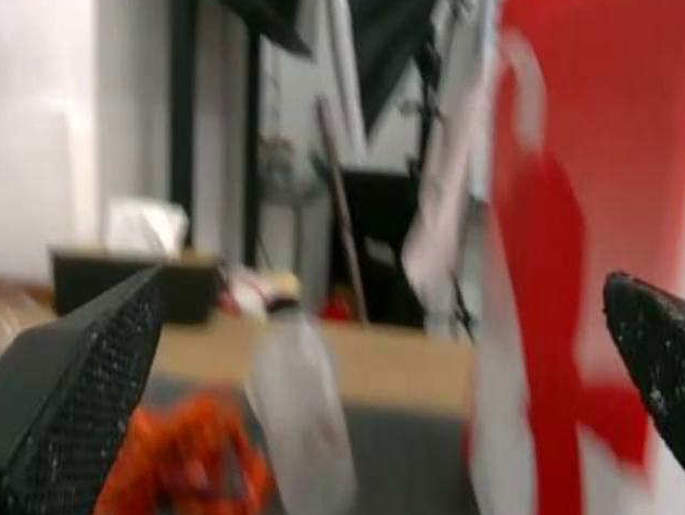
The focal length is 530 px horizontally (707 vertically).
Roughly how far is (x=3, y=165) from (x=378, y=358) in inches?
25.18

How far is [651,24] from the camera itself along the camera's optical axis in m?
0.180

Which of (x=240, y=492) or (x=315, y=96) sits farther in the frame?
(x=315, y=96)

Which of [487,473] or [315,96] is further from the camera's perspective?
[315,96]

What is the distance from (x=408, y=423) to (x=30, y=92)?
70.4cm

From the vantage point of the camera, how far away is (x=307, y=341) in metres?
0.481

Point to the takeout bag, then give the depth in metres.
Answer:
(597, 247), 0.215 metres

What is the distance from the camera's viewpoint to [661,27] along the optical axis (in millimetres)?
176

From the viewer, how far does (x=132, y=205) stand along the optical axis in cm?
80.3

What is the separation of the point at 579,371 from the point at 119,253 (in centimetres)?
68.3

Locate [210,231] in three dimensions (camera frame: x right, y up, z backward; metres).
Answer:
(-0.313, 0.045, -1.249)

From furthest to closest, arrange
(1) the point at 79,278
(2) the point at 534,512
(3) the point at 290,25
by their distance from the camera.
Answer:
(3) the point at 290,25 → (1) the point at 79,278 → (2) the point at 534,512

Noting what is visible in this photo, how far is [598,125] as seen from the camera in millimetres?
210

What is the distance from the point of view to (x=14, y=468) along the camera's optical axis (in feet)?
0.228

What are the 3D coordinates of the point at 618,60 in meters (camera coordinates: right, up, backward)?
(0.103, 0.055, -0.197)

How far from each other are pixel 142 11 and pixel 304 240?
4.027 ft

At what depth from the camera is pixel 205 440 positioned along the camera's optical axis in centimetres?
42.0

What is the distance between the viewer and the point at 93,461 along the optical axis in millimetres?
89
